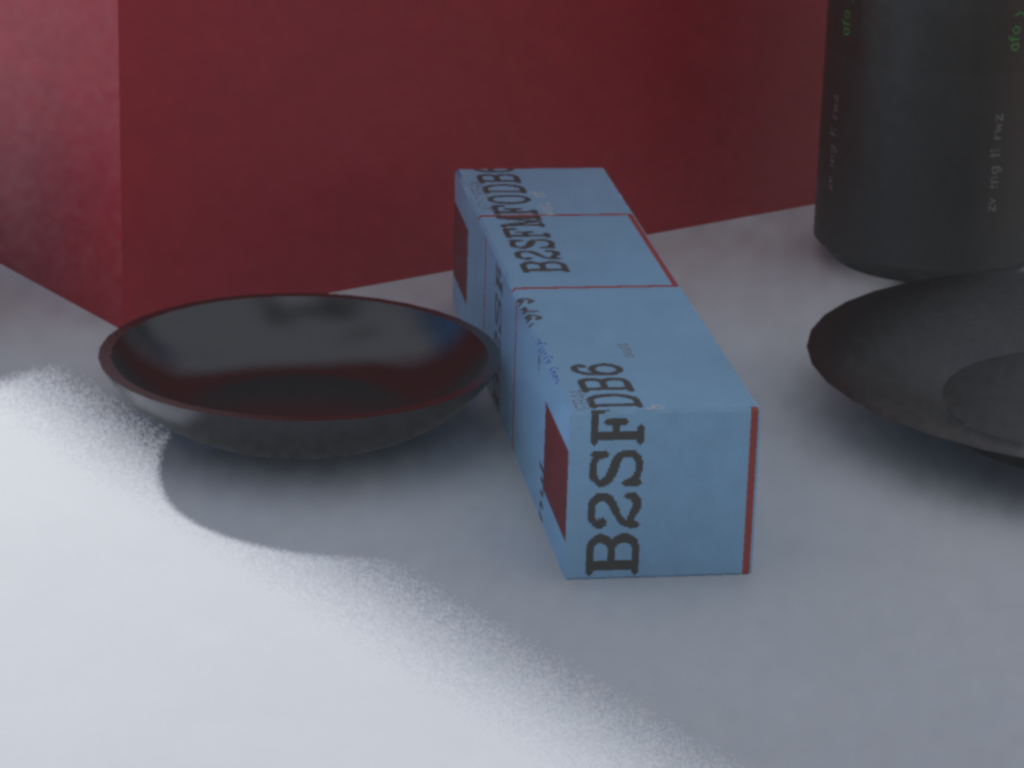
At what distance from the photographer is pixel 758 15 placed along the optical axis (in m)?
0.899

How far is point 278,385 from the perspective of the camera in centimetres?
74.6

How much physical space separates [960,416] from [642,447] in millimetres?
133

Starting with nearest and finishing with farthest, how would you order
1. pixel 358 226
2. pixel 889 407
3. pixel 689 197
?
pixel 889 407 < pixel 358 226 < pixel 689 197

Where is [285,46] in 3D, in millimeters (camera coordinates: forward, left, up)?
(802, 61, 91)

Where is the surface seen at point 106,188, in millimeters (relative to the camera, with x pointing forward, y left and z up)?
(790, 108, 52)

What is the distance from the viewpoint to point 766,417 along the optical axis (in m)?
0.745

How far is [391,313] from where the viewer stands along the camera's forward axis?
76.1 cm

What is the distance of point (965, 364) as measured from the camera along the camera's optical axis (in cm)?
77.5

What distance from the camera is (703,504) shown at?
0.640 metres

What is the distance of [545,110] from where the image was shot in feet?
2.825

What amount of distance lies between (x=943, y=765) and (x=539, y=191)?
0.273 meters

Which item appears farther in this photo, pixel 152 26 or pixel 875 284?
pixel 875 284

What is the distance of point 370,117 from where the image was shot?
2.706 feet

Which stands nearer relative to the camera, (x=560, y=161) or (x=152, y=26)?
(x=152, y=26)

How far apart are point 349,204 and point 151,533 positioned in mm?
191

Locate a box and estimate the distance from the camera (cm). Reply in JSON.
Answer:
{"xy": [605, 379], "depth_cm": 64.9}

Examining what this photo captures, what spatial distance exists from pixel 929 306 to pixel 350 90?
169 mm
